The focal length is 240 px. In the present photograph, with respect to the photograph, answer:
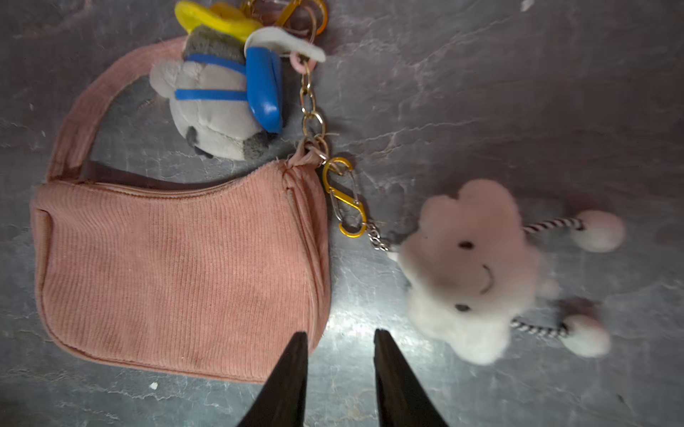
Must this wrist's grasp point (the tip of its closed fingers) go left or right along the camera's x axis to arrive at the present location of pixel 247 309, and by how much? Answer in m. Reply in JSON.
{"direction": "left", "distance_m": 0.066}

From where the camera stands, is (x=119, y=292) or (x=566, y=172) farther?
(x=119, y=292)

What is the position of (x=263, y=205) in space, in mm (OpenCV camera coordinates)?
(-52, -2, 168)

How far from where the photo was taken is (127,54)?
8.21 inches

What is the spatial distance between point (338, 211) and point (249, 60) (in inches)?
4.15

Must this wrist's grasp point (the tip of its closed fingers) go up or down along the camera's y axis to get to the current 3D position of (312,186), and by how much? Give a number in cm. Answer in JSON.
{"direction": "up", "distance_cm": 6.4}

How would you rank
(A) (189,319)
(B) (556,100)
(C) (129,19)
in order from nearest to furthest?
(B) (556,100), (A) (189,319), (C) (129,19)

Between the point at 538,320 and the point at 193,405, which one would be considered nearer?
the point at 538,320

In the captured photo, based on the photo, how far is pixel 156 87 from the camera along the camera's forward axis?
13.6cm

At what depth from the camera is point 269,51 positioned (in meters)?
0.146

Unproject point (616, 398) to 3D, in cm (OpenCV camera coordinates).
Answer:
(17.0, 10.8, 14.6)

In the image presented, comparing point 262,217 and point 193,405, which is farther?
point 193,405

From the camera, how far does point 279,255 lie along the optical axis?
165 mm

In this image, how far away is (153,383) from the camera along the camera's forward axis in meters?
0.222

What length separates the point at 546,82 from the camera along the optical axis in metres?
0.146

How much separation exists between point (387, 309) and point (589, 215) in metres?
0.131

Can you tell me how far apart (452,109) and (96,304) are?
31.7cm

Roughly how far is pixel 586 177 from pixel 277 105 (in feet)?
0.632

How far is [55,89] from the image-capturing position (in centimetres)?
23.1

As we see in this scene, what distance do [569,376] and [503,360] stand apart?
0.122ft

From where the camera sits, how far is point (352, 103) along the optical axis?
17.2 cm

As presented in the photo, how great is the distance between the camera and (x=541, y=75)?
0.146 metres

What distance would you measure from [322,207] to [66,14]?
29.9 centimetres

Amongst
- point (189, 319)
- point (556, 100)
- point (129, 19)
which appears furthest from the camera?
point (129, 19)

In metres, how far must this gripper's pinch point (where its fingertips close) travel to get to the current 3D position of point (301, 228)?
0.074

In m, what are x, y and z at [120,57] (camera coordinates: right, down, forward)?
(-0.192, -0.124, 0.212)

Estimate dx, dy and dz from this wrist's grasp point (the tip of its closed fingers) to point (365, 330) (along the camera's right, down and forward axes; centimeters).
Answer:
(2.0, 3.4, 8.3)
